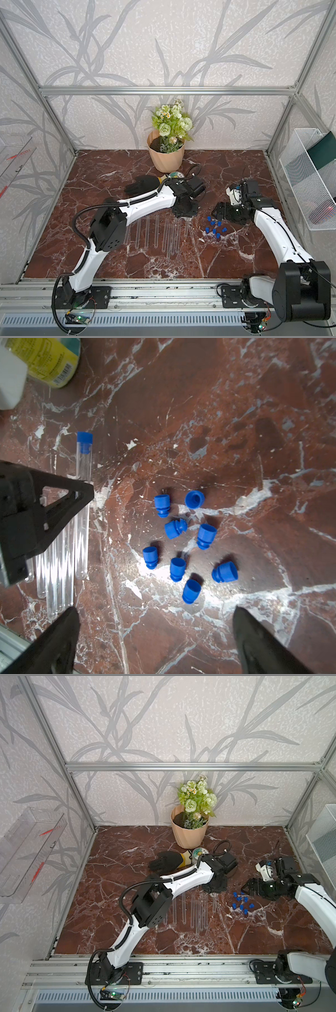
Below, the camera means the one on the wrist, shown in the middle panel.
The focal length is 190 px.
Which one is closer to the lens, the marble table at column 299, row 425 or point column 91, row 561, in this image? the marble table at column 299, row 425
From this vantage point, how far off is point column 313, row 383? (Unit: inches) approximately 5.9 inches
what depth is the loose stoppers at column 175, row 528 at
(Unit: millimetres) approximately 185 millimetres
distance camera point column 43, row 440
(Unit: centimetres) approximately 25.8 centimetres
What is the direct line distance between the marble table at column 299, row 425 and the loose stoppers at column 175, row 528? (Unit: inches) approximately 5.0 inches
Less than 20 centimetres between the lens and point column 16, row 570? yes
